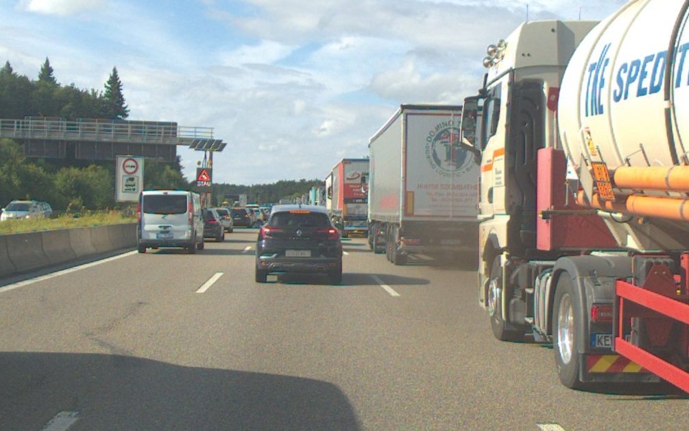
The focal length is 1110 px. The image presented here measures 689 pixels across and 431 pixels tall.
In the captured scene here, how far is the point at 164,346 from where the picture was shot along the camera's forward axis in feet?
39.5

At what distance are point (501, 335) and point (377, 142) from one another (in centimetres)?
1515

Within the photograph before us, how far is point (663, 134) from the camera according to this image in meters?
8.05

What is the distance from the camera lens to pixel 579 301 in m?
9.48

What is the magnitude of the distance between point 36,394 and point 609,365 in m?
4.72

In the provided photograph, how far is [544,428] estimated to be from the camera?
25.7 feet

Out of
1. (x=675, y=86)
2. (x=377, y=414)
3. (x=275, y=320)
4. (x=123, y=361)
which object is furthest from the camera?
(x=275, y=320)

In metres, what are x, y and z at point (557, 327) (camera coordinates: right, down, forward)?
(2.01, 1.01, 10.51)

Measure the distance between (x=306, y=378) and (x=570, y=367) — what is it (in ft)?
7.59

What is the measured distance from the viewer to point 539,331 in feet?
37.9

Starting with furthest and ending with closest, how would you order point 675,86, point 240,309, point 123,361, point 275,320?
1. point 240,309
2. point 275,320
3. point 123,361
4. point 675,86

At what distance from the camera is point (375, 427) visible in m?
7.79

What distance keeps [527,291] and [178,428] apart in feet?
18.1

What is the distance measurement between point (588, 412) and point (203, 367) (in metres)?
3.86

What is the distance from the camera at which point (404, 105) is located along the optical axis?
91.5ft

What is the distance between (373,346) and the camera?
1245 centimetres

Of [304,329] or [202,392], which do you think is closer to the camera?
[202,392]

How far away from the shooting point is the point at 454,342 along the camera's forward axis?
506 inches

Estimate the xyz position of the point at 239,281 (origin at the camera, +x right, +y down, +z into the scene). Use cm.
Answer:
(-220, 131, 2316)

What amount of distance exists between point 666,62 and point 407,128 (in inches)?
794

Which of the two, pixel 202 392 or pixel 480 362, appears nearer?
pixel 202 392

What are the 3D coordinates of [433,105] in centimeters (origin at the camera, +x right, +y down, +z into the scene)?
(225, -264, 2793)

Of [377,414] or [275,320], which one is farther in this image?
[275,320]
